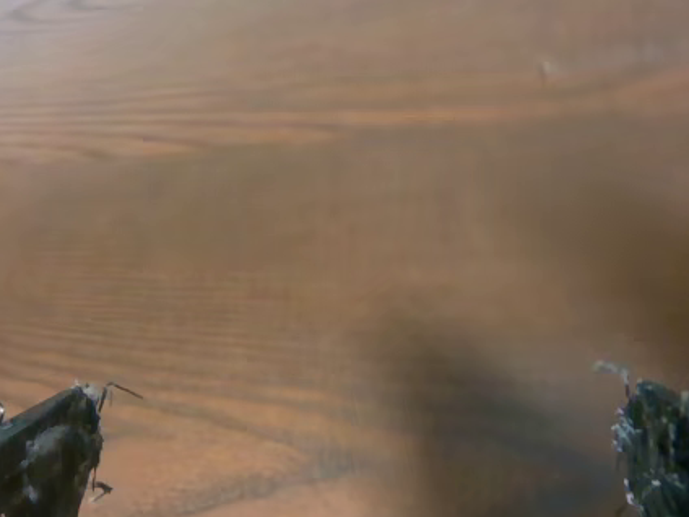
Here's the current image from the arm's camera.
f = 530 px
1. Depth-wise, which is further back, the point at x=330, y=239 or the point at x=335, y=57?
point at x=335, y=57
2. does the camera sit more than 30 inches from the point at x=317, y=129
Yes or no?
No
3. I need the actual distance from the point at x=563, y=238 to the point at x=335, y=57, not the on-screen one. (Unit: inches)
7.8
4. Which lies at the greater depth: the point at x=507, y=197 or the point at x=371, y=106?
point at x=371, y=106
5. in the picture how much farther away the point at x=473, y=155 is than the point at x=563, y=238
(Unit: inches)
1.6
